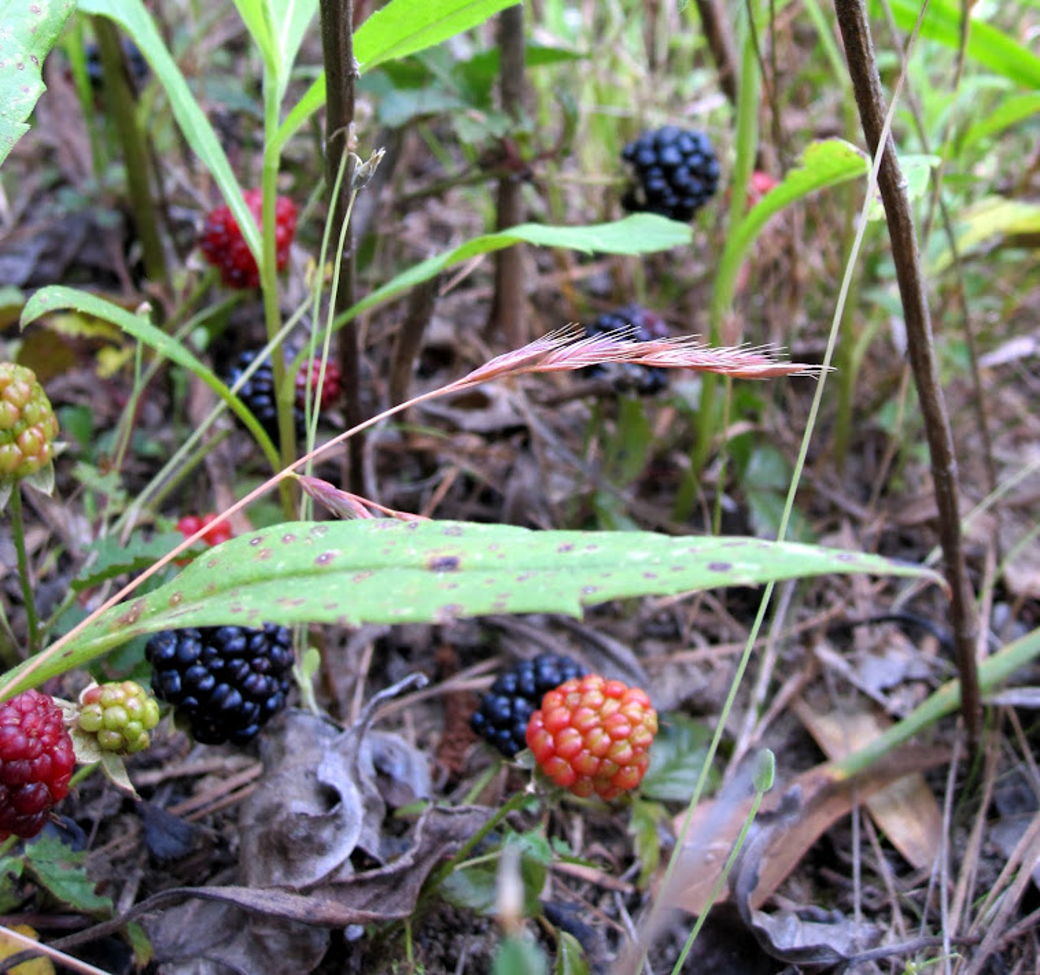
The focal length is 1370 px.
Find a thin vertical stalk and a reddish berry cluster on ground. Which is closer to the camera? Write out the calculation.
Thin vertical stalk: pixel (509, 188), depth ≈ 24.3 cm
Reddish berry cluster on ground: pixel (593, 735), depth ≈ 17.2 cm
Compare the depths: 17.2 < 24.3
Closer: reddish berry cluster on ground
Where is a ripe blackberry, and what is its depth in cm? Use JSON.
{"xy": [222, 678], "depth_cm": 17.0}
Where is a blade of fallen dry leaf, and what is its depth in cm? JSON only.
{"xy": [329, 897], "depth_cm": 17.1}
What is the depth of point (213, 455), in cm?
23.0
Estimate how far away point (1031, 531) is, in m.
0.249
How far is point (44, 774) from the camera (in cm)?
15.2
